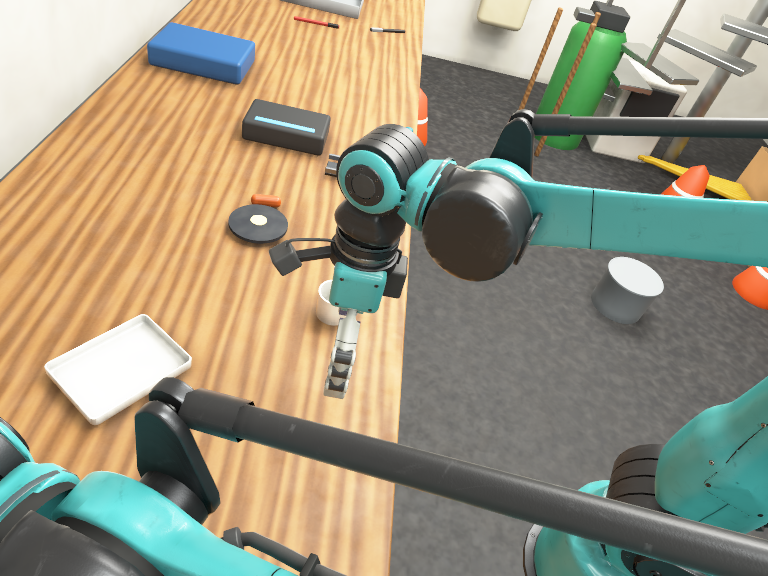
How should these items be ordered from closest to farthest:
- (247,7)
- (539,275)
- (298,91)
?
(298,91) < (247,7) < (539,275)

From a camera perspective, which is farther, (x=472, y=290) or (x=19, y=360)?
(x=472, y=290)

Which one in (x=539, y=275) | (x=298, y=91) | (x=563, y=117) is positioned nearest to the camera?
(x=563, y=117)

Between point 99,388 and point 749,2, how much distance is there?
16.737 ft

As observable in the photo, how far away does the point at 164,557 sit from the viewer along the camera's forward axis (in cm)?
23.8

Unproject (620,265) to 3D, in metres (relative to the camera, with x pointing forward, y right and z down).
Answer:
(2.672, 1.113, -0.106)

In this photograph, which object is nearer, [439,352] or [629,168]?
[439,352]

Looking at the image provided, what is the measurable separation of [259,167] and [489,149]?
2.51 metres

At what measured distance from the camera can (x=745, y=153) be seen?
4516 mm

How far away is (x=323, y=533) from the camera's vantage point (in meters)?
0.82

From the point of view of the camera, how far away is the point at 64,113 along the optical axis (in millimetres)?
2465

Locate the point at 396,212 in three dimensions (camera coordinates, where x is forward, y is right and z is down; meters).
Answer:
(0.535, 0.012, -0.071)

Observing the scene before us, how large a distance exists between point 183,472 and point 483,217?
28.0cm

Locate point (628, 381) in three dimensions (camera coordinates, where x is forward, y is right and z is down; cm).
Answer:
(241.3, 103.9, 39.7)

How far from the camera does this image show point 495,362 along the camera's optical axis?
2334 millimetres

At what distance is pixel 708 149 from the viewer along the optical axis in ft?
14.50

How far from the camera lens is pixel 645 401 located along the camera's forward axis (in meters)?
2.35

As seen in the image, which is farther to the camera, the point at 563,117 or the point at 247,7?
the point at 247,7

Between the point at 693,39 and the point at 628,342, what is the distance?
185.5 cm

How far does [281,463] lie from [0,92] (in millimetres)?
1913

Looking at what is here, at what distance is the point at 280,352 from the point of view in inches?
40.88

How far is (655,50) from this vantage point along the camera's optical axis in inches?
121.07

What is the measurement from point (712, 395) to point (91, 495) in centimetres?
272.0
